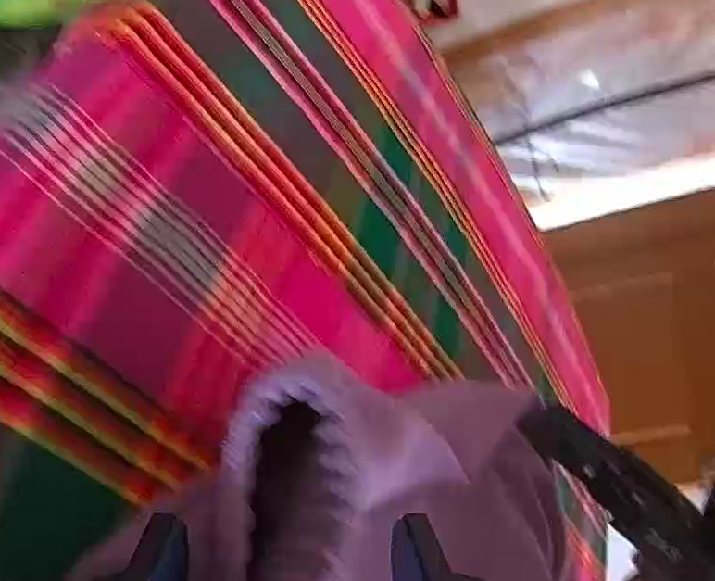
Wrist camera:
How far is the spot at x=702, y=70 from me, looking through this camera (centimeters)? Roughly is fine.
140 cm
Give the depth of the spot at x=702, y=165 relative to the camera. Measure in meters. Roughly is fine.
1.64 m
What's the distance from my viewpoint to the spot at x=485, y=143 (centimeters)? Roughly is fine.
53 cm
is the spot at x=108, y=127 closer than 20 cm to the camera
yes
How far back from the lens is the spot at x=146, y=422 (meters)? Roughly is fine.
0.16 m
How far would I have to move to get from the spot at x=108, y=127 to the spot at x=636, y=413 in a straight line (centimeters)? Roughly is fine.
138 cm
